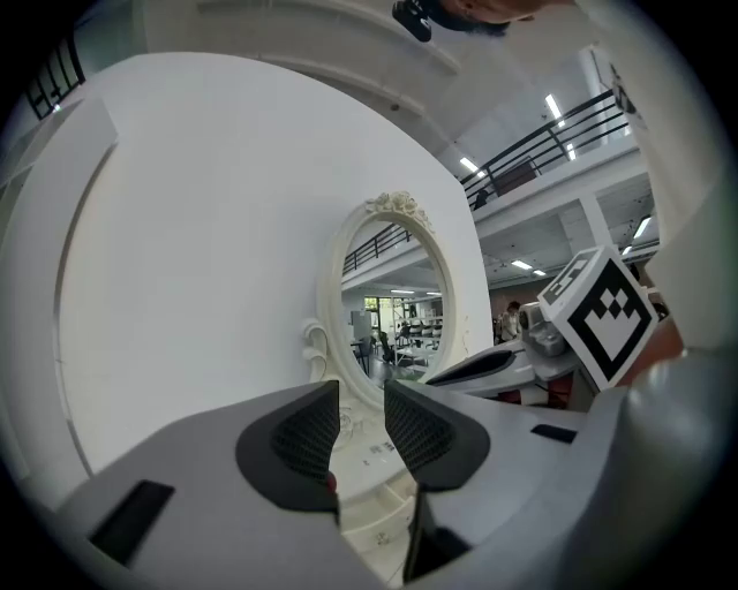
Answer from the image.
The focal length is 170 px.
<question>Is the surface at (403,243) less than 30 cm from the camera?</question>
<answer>no</answer>
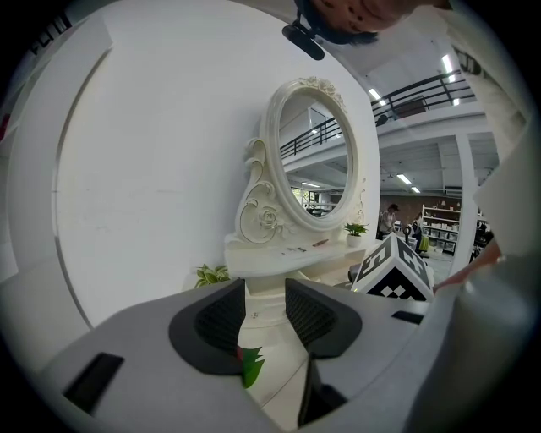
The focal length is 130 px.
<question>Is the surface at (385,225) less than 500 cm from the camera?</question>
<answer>yes</answer>
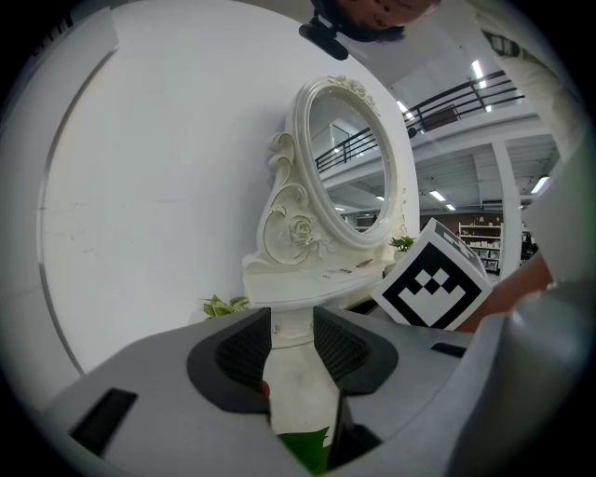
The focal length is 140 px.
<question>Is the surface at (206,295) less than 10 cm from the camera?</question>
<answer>no</answer>
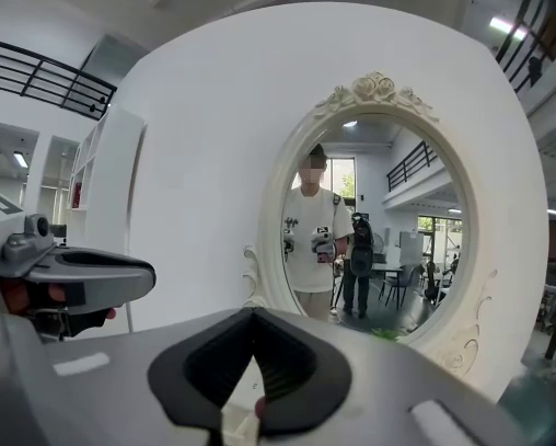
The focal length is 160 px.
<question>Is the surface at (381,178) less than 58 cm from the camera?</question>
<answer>yes</answer>
